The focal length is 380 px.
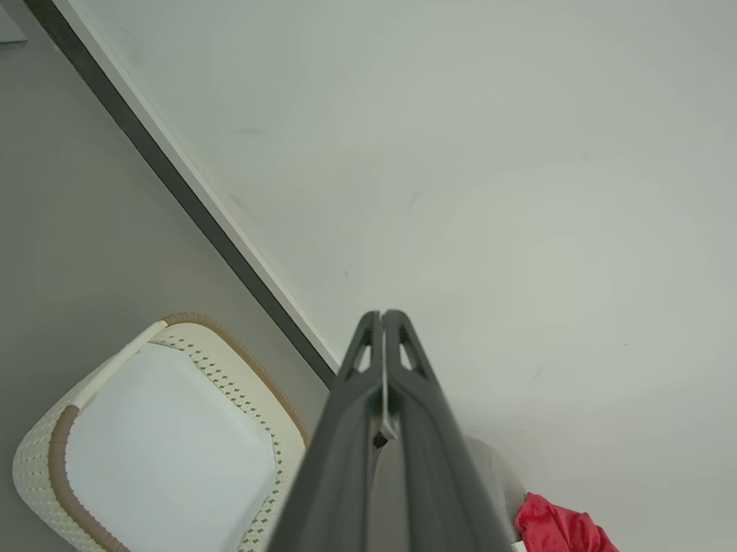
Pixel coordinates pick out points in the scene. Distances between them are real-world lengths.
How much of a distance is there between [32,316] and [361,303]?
472 millimetres

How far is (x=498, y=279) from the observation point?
2.086 feet

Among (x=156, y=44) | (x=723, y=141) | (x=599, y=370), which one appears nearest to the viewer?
(x=723, y=141)

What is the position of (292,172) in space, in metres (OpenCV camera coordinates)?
(-0.119, -0.165, 0.604)

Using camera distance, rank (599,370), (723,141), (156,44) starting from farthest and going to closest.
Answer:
(599,370) → (156,44) → (723,141)

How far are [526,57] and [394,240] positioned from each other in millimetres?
310

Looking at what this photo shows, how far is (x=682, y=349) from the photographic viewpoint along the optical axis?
63.7 centimetres

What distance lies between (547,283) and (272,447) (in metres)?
0.506

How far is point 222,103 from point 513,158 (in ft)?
1.425

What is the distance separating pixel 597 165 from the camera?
517 millimetres

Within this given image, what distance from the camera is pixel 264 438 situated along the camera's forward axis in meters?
0.527

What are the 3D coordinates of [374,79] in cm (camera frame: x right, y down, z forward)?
(0.8, -26.6, 51.6)

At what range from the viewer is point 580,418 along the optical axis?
764mm

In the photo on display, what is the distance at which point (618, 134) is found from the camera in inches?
19.42

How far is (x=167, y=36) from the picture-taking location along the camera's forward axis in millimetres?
534

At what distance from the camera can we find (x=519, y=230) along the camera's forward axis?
0.585 meters

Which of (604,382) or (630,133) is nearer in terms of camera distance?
(630,133)

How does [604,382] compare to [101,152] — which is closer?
[101,152]

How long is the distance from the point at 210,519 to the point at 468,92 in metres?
0.634

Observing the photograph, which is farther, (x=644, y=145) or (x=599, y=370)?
(x=599, y=370)

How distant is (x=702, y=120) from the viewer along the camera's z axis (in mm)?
465

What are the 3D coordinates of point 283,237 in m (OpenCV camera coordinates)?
(-0.149, -0.068, 0.671)

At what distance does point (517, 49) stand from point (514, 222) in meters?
0.233
